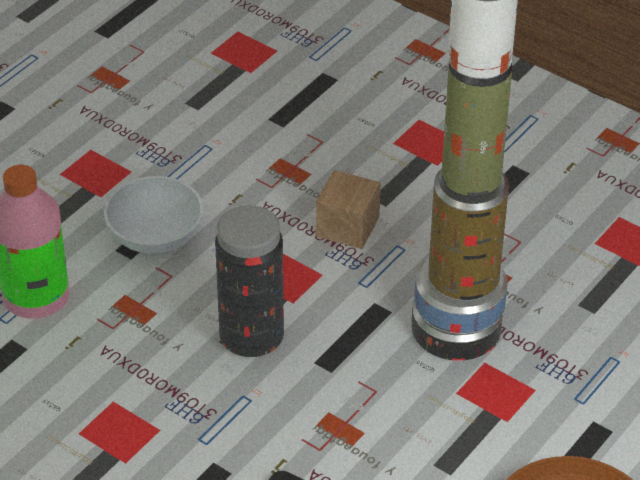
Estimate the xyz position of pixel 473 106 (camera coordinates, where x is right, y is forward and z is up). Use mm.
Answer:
(128, 1634, 111)

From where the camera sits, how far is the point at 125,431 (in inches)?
69.71

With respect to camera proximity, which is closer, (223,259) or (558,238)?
(223,259)

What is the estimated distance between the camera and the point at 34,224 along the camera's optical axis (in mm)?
1792

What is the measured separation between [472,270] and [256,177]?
335mm

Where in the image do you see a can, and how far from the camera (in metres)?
(475, 132), 1.654 metres

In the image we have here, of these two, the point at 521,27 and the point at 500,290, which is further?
the point at 521,27

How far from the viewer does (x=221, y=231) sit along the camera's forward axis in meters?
1.74

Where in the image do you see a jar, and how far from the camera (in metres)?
(250, 281), 1.756 metres

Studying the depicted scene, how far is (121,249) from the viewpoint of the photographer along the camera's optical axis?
1.94 m

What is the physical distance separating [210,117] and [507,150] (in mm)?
315

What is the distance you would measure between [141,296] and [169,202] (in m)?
0.12

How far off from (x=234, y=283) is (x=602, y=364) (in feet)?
1.17

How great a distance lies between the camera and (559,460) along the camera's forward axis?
170.3 cm

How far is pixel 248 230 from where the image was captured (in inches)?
68.66

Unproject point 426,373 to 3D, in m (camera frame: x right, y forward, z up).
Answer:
(0.099, 1.822, -0.124)

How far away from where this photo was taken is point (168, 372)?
1.82 metres

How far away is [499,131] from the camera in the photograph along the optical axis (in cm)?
166.3

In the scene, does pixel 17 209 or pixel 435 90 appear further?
pixel 435 90
